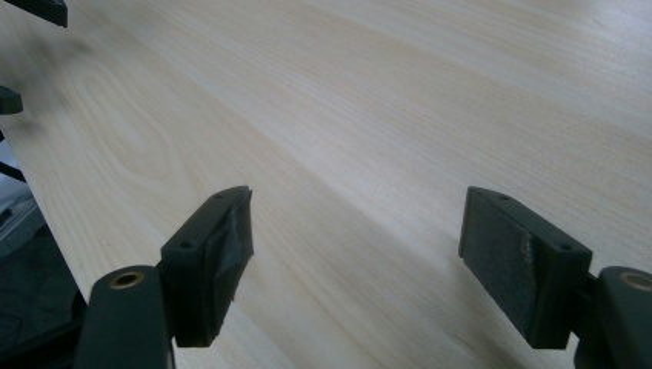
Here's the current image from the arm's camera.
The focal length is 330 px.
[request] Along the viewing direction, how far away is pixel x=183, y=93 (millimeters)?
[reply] Roughly 195 millimeters
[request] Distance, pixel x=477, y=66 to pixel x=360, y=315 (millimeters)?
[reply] Roughly 118 millimeters
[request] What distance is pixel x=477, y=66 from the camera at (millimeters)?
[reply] Roughly 149 millimeters
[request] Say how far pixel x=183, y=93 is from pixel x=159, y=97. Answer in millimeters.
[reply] Roughly 17 millimeters
